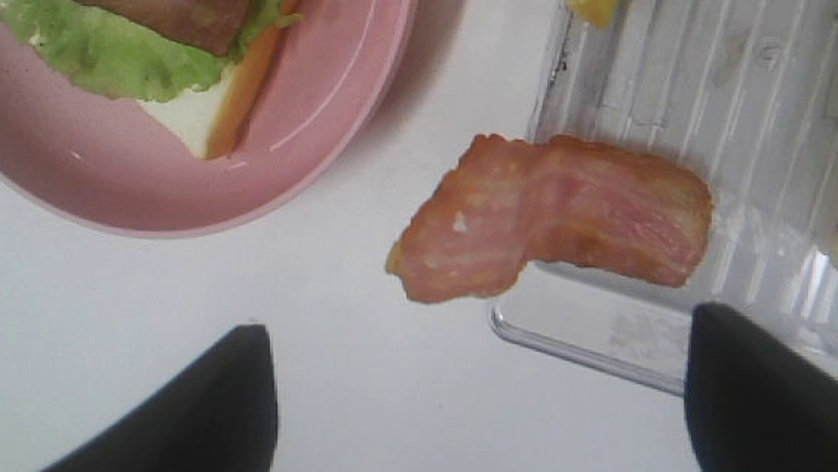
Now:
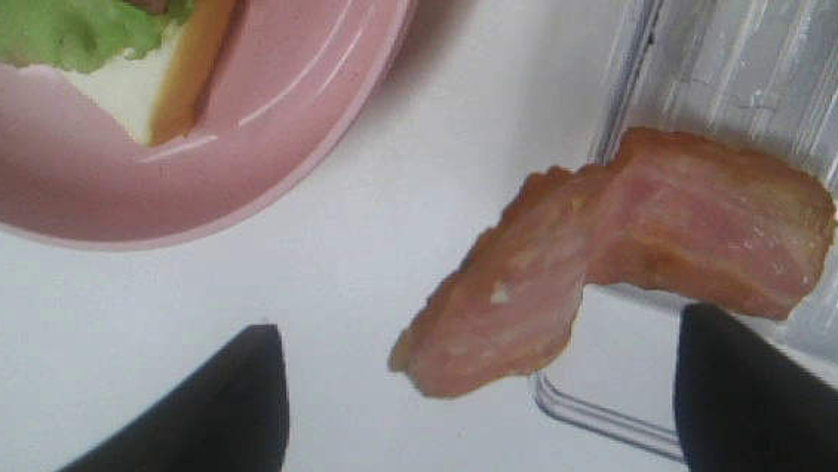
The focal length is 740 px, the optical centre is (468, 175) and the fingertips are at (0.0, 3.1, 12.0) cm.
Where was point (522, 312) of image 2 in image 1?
[477, 243]
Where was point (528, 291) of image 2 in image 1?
[481, 227]
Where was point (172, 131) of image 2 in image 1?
[221, 149]
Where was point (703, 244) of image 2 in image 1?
[620, 229]
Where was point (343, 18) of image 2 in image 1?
[351, 65]
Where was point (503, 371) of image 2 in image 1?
[466, 291]
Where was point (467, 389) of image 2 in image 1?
[441, 299]
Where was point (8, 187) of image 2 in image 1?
[92, 193]
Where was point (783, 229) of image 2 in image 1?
[676, 214]
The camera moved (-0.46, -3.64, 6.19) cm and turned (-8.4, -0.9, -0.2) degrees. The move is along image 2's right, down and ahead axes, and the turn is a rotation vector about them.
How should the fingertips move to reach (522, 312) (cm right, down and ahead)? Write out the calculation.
Same point in image 1: (477, 243)
Lens distortion: small
With the camera's turn undone = (477, 243) rotated by (8.4, 0.9, 0.2) degrees = (489, 134)
Parallax in y = 134 - 312 = -178 px
Pixels from centre = 134 - 175 = -41 px
Depth = (focal length × move down - pixels from centre × move ahead) / parallax = (740 × (-3.64) - (-41) × 6.19) / (-178) = (-2693.6 - (-253.79)) / (-178) = -2439.81 / (-178) = 13.7 cm
Right of the camera = (x - centre x) × depth / focal length = (522 - 468) × 13.7 / 740 = 1.0 cm
Down from the camera = (y - centre y) × depth / focal length = (312 - 175) × 13.7 / 740 = 2.5 cm
Offset = (right, down, depth) - fingertips = (1.0, 2.5, 13.7) - (0.0, 3.1, 12.0) = (1.0, -0.6, 1.7) cm
Between the fingers? no
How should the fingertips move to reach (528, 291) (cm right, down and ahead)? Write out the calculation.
Same point in image 1: (481, 227)
Lens distortion: small
With the camera's turn undone = (481, 227) rotated by (8.4, 0.9, 0.2) degrees = (493, 118)
Parallax in y = 118 - 291 = -173 px
Pixels from centre = 118 - 175 = -57 px
Depth = (focal length × move down - pixels from centre × move ahead) / parallax = (740 × (-3.64) - (-57) × 6.19) / (-173) = (-2693.6 - (-352.83)) / (-173) = -2340.77 / (-173) = 13.5 cm
Right of the camera = (x - centre x) × depth / focal length = (528 - 468) × 13.5 / 740 = 1.1 cm
Down from the camera = (y - centre y) × depth / focal length = (291 - 175) × 13.5 / 740 = 2.1 cm
Offset = (right, down, depth) - fingertips = (1.1, 2.1, 13.5) - (0.0, 3.1, 12.0) = (1.1, -1.0, 1.5) cm
Between the fingers? no
